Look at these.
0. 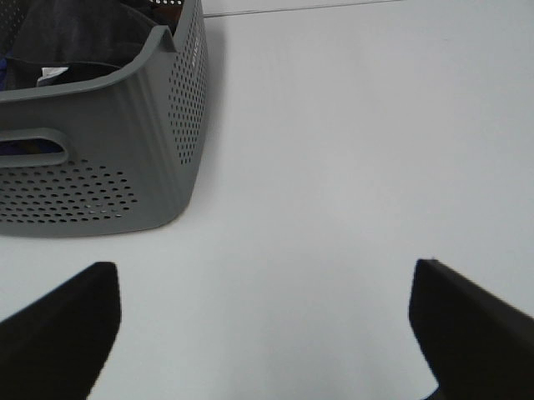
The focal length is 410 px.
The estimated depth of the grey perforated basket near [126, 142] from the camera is 33 centimeters.
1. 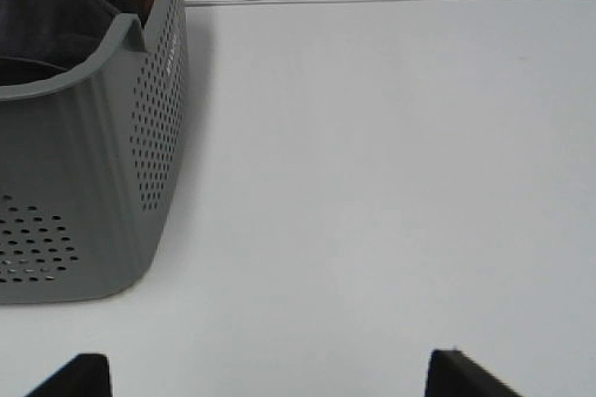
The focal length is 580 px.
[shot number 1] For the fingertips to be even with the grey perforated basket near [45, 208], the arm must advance 23 centimeters.
